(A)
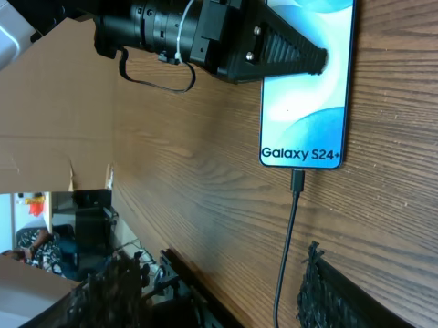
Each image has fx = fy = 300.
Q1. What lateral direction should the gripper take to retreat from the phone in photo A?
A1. left

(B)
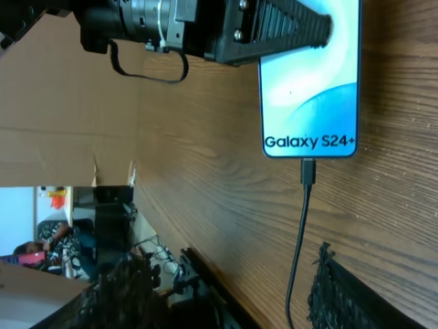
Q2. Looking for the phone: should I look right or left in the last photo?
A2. right

